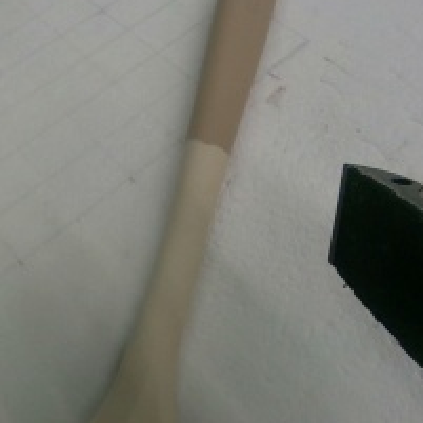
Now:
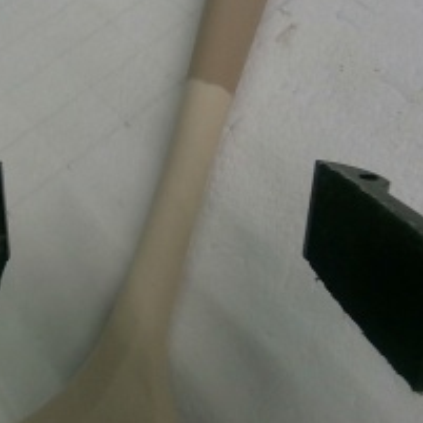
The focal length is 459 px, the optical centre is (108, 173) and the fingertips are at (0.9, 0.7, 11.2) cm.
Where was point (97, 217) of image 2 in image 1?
[107, 267]
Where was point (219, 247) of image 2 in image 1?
[220, 296]
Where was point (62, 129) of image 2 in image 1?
[71, 183]
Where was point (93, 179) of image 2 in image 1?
[102, 231]
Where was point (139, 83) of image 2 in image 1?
[143, 140]
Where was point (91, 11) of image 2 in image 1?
[96, 72]
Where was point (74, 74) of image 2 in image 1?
[82, 131]
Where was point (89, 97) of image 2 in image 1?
[96, 153]
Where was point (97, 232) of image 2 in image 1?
[107, 281]
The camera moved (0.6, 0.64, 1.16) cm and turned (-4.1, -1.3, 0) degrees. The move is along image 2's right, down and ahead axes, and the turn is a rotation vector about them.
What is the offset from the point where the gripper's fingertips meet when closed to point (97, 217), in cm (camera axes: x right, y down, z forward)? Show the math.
In image 1: (107, 267)
Lens distortion: small
Without the rotation = (107, 267) rotated by (4.1, 1.3, 0) degrees = (117, 233)
Parallax in x = 117 - 97 = 20 px
Pixels from centre = 117 - 108 = 9 px
Depth = (focal length * move right - pixels from centre * move ahead) / parallax = (459 * 0.6 - 9 * 1.16) / 20 = (275.4 - 10.44) / 20 = 264.96 / 20 = 13.2 cm
Right of the camera = (x - centre x) * depth / focal length = (97 - 108) * 13.2 / 459 = -0.3 cm
Down from the camera = (y - centre y) * depth / focal length = (217 - 173) * 13.2 / 459 = 1.3 cm
Offset = (right, down, depth) - fingertips = (-0.3, 1.3, 13.2) - (0.9, 0.7, 11.2) = (-1.2, 0.6, 2.0) cm
Between the fingers? no
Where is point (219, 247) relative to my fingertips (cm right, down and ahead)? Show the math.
In image 1: (220, 296)
Lens distortion: small
Without the rotation = (220, 296) rotated by (4.1, 1.3, 0) degrees = (229, 262)
Parallax in y = 262 - 247 = 15 px
Pixels from centre = 262 - 173 = 89 px
Depth = (focal length * move down - pixels from centre * move ahead) / parallax = (459 * 0.64 - 89 * 1.16) / 15 = (293.76 - 103.24) / 15 = 190.52 / 15 = 12.7 cm
Right of the camera = (x - centre x) * depth / focal length = (219 - 108) * 12.7 / 459 = 3.1 cm
Down from the camera = (y - centre y) * depth / focal length = (247 - 173) * 12.7 / 459 = 2.0 cm
Offset = (right, down, depth) - fingertips = (3.1, 2.0, 12.7) - (0.9, 0.7, 11.2) = (2.2, 1.3, 1.5) cm
Between the fingers? maybe
